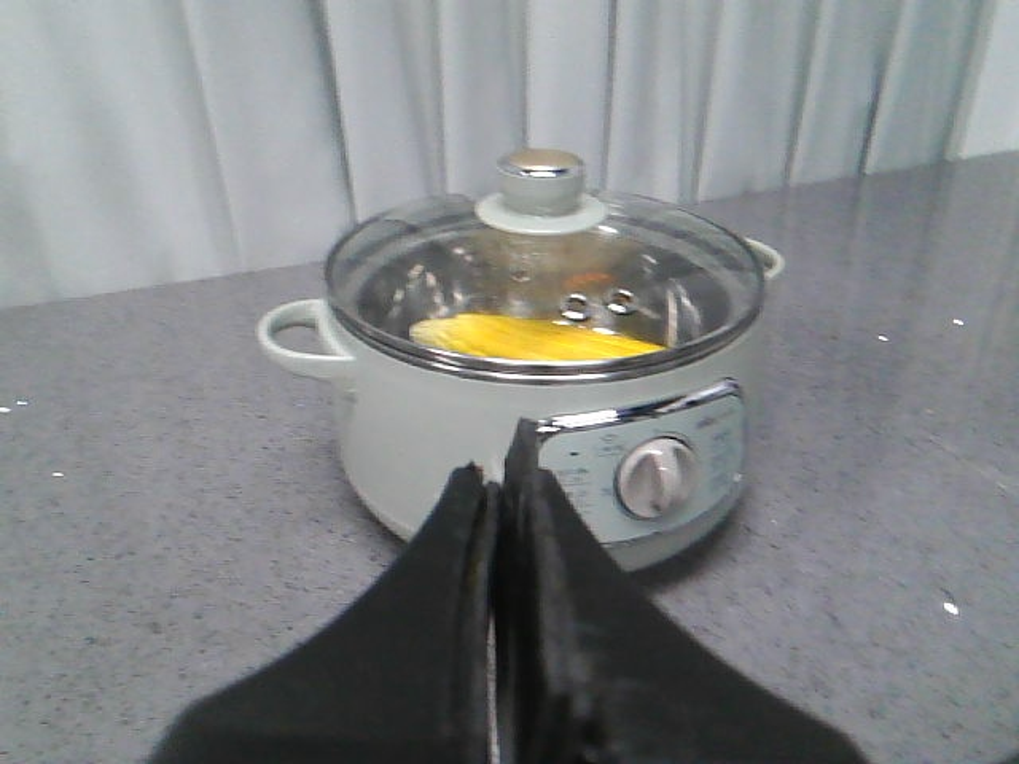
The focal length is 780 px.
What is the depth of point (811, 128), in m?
0.959
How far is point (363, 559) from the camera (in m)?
0.421
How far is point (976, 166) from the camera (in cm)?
105.3
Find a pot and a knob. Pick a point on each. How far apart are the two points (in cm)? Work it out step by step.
Pot: pixel (440, 366), depth ≈ 33.7 cm
Knob: pixel (656, 476), depth ≈ 34.3 cm
Gap across the image ≈ 10.6 cm
Depth gap = 34.3 − 33.7 = 0.6 cm
Total distance = √(gap across the image² + depth gap²) = √(10.6² + 0.6²) = 10.6 cm
